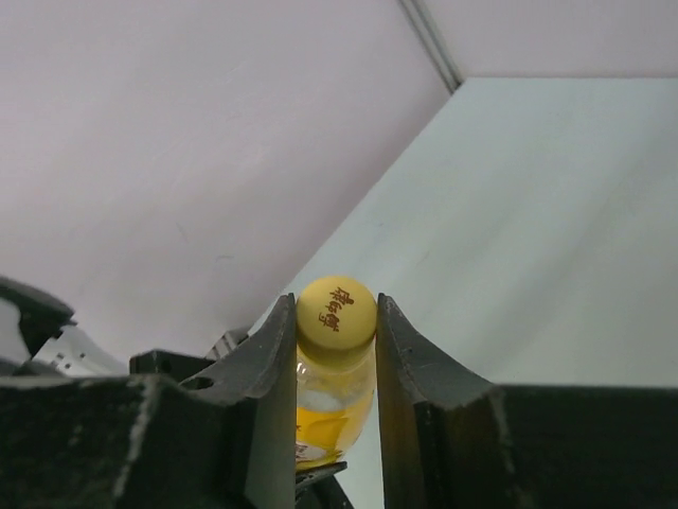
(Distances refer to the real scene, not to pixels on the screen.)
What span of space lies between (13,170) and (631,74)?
0.92 meters

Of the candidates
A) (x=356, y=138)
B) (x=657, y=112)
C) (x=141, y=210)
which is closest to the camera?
(x=657, y=112)

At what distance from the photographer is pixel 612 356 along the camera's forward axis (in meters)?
0.41

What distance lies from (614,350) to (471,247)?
0.771 feet

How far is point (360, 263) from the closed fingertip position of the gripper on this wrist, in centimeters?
59.1

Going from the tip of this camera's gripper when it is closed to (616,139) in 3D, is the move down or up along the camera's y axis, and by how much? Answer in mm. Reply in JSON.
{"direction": "up", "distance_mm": 177}

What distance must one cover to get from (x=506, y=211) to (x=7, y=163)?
731mm

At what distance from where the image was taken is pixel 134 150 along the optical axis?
2.201 ft

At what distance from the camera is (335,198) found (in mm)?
886

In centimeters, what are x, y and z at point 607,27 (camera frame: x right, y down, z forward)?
(36.3, -31.7, 56.4)

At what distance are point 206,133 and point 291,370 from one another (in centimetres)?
69.7

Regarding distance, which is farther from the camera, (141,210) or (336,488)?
(141,210)

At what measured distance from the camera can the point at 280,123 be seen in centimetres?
77.1

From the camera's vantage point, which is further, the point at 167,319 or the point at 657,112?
the point at 167,319

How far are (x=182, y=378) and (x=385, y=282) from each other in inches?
18.00

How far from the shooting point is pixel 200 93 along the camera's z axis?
689 millimetres

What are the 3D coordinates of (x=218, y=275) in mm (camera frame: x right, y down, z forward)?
(-248, 35, 821)

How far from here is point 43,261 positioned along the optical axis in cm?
66.5

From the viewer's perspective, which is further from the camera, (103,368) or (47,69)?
(47,69)

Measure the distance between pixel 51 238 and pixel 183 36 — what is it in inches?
15.14

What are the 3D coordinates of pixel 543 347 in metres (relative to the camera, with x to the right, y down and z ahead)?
(0.225, 0.101, 0.461)

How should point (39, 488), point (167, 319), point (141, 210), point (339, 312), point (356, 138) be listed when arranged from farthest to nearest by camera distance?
point (356, 138), point (167, 319), point (141, 210), point (339, 312), point (39, 488)

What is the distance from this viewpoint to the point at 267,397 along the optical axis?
7.0 centimetres

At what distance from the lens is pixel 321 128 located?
32.05 inches

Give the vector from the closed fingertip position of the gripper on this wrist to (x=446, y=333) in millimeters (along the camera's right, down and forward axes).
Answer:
(138, 84, 400)

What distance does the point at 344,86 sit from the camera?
804 mm

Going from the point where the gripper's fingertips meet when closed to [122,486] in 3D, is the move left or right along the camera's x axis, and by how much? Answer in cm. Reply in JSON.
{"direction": "left", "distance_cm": 1.6}
